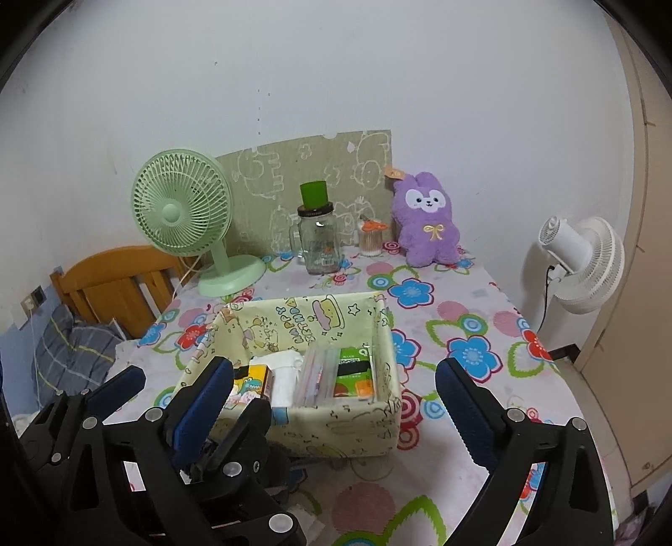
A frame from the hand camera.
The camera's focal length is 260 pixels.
Give me the depth of the spot at 466,425. Round it.
It's about 0.08 m away.
the camera and the spot at 547,244 less than 0.94 m apart?
Yep.
which is nearer, the spot at 173,330 or the spot at 369,187
The nearer one is the spot at 173,330.
From the camera, how far is the spot at 464,187? Round it.
The depth is 0.56 m.
Is the spot at 484,359 more than 0.53 m from where the picture was taken?
Nope.
camera to the spot at 238,219 distance pls
Round it.
I'd estimate 0.62 m.
